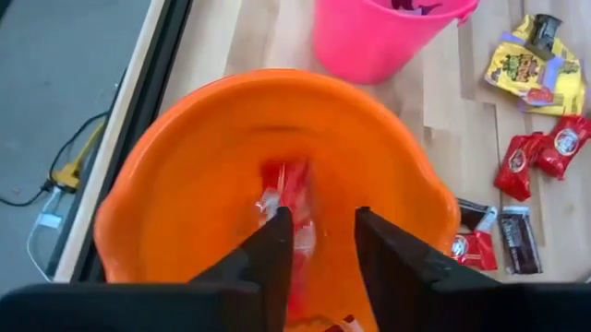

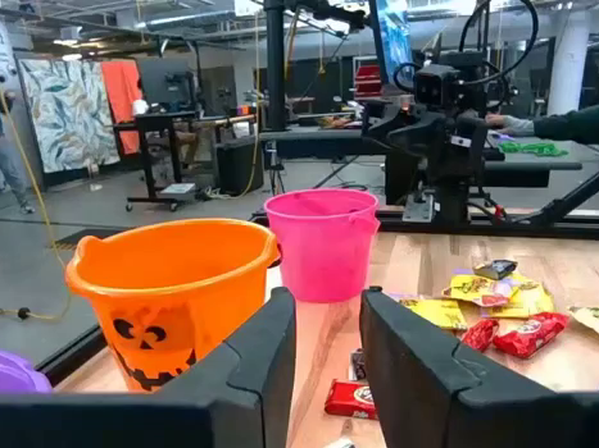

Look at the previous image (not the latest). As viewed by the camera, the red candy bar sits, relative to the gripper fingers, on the right.
